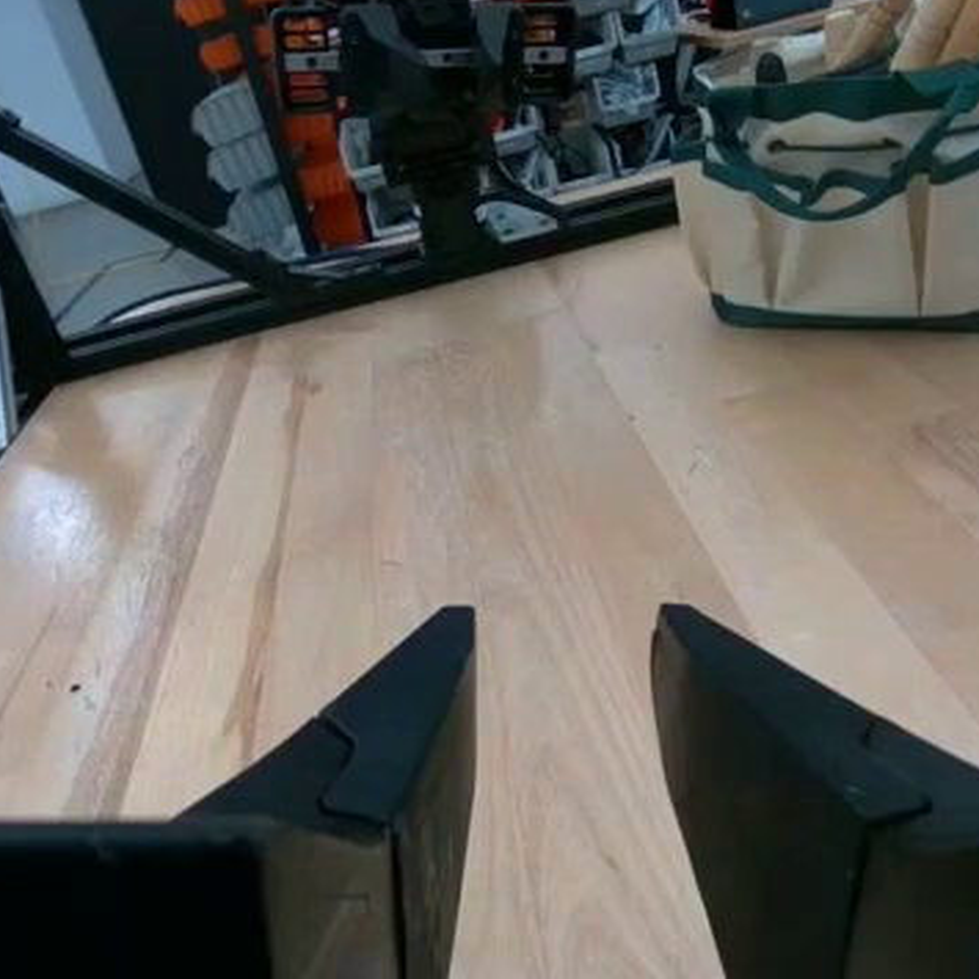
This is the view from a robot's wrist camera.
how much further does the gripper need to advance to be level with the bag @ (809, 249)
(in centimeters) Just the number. 35.2
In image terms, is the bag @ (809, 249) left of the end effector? no
